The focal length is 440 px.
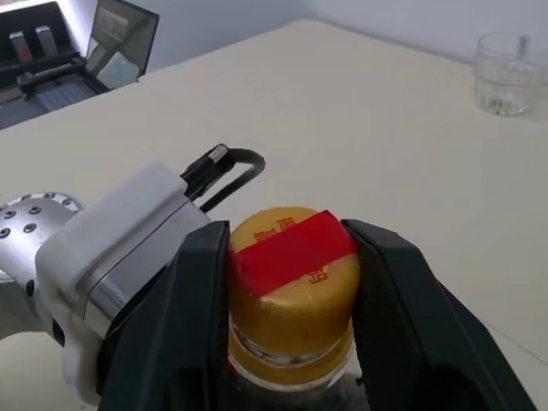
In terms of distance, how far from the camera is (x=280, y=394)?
0.103 metres

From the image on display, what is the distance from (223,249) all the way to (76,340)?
0.264 ft

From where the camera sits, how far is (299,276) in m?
0.084

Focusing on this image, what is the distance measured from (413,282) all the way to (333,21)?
35.56 inches

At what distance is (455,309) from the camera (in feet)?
0.229

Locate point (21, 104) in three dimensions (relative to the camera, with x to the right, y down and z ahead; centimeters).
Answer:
(-61.0, -24.4, 99.5)

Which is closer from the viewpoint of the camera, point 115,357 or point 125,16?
point 115,357

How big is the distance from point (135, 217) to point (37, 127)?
591 mm

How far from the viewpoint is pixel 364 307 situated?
0.085 metres

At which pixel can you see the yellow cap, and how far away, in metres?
(291,257), 0.087 metres

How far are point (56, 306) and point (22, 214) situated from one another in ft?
0.331

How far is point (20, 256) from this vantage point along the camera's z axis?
0.626ft

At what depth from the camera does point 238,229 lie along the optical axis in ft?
0.305

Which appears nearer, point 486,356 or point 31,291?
point 486,356

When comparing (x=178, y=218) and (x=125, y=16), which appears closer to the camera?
(x=178, y=218)

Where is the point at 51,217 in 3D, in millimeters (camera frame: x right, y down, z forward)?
(-111, 6, 209)

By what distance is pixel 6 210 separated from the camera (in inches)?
8.38

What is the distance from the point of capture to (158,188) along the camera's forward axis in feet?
0.445
